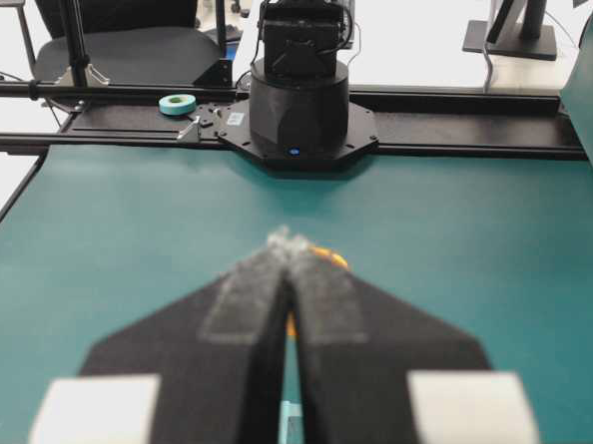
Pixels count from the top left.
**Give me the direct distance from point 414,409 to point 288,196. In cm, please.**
47.1

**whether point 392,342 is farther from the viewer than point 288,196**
No.

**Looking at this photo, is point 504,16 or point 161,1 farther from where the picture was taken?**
point 161,1

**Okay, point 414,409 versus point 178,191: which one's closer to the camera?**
point 414,409

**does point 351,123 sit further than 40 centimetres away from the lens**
Yes.

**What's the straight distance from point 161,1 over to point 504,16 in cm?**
73.3

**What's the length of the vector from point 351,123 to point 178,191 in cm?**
18.6

